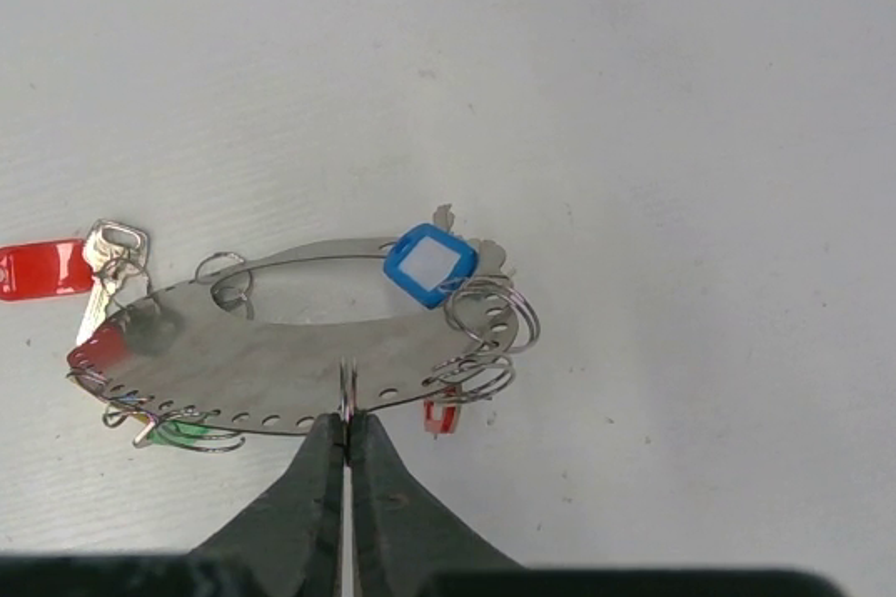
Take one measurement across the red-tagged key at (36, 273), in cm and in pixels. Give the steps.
True size ~ 2.2 cm
Edges: (33, 245), (40, 297)
Size in the image = sqrt((40 - 33)**2 + (297 - 245)**2) = 52 px
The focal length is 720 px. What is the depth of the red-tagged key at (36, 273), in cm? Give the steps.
Depth = focal length * true size / size in the image = 720 * 2.2 / 52 = 30.5 cm
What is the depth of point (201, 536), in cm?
28.0
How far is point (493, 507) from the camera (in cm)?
28.1
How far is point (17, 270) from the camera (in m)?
0.294
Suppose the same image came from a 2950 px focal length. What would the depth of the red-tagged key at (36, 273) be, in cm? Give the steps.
Depth = focal length * true size / size in the image = 2950 * 2.2 / 52 = 124.8 cm
